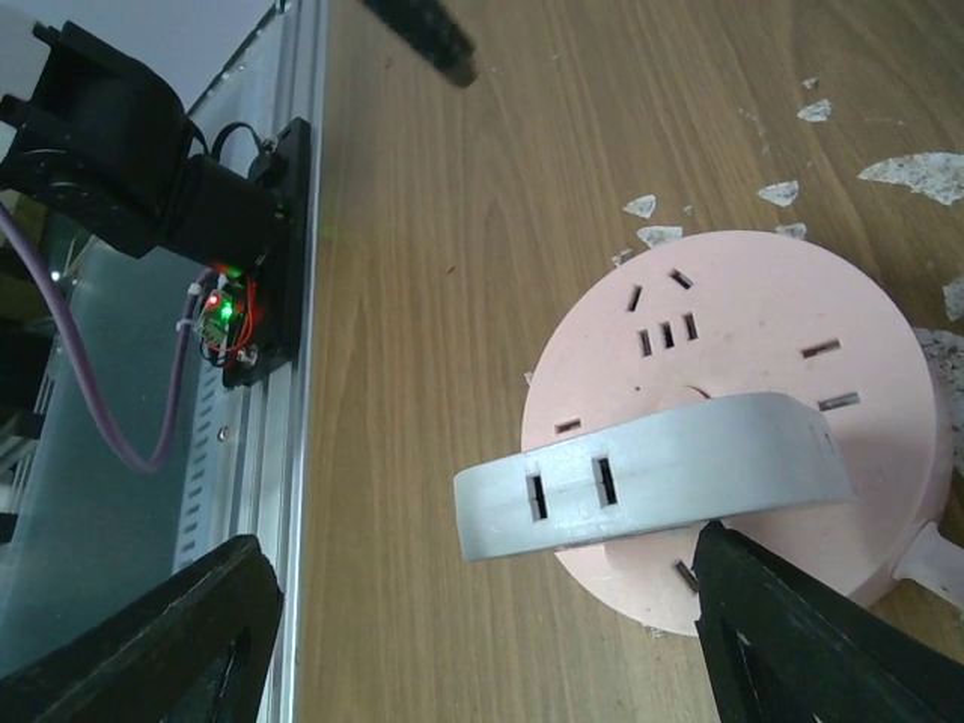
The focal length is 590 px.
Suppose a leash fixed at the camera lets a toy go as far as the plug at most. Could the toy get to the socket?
No.
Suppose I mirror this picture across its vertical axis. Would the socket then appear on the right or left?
Left.
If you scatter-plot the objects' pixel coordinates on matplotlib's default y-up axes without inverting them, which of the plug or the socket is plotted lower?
The socket.
